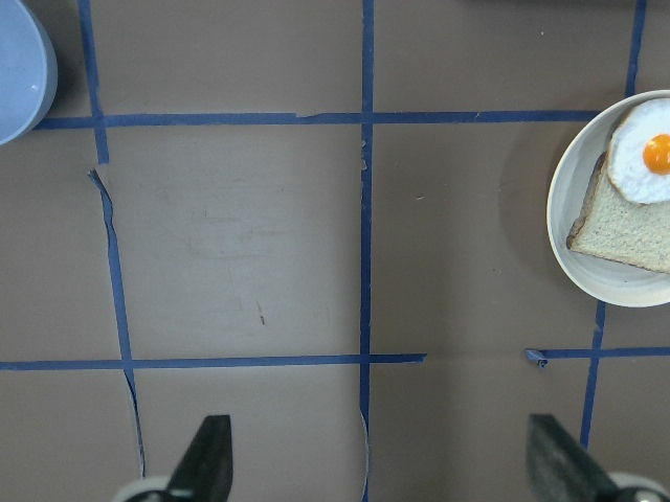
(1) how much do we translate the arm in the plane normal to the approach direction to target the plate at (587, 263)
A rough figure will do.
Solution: right: 226 millimetres; up: 13 millimetres
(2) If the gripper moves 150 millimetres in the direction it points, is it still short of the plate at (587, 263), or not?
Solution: yep
